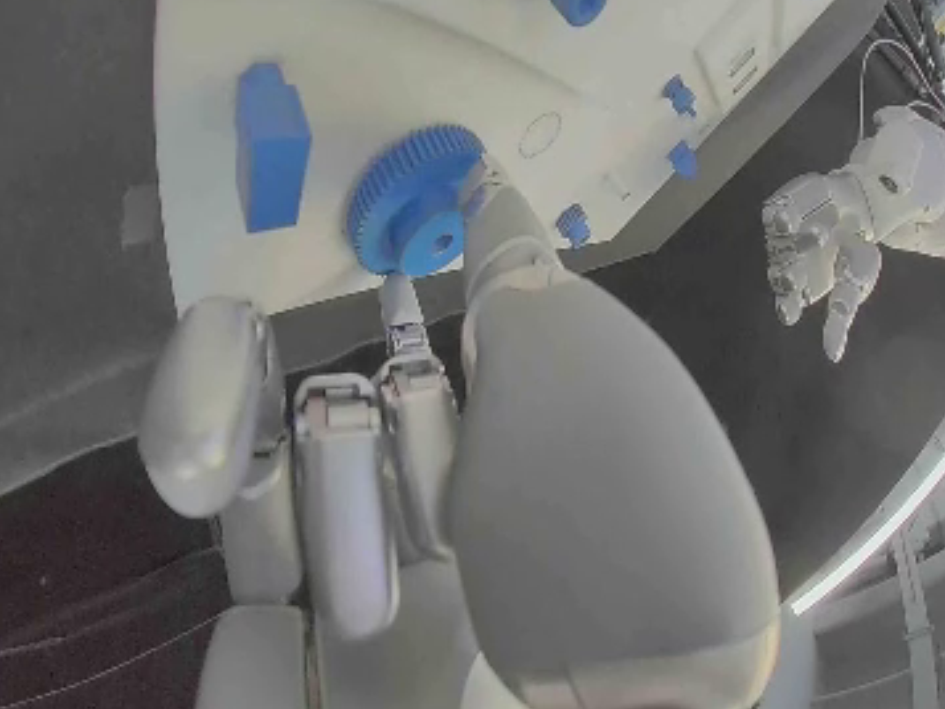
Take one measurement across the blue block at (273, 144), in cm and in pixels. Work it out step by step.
Actual span ≈ 3.2 cm
Endpoints: (268, 61), (278, 228)
Apparent span = √((278 − 268)² + (228 − 61)²) = 167 px
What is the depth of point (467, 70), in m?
0.10
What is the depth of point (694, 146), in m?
0.30
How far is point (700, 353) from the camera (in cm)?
94.8
